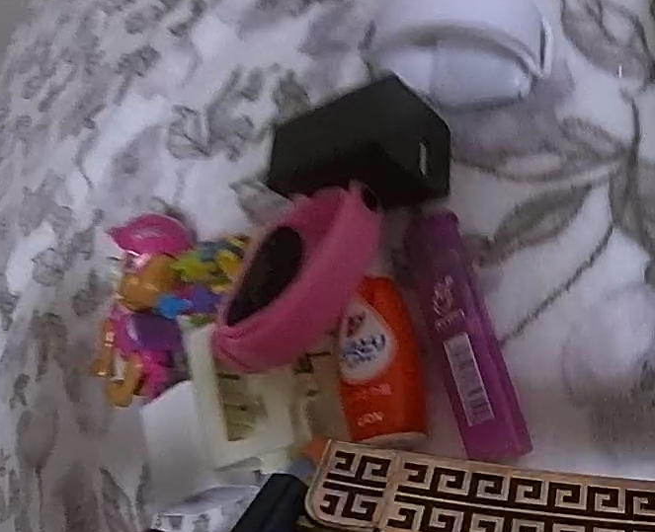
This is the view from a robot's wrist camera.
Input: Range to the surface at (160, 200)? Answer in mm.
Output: approx. 312 millimetres
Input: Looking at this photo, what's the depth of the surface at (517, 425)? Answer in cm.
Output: approx. 16 centimetres
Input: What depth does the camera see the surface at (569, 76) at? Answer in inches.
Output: approx. 7 inches
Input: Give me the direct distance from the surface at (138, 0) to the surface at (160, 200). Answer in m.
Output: approx. 0.23 metres
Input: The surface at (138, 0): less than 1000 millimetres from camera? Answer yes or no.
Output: yes
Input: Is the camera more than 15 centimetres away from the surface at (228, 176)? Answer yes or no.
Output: yes
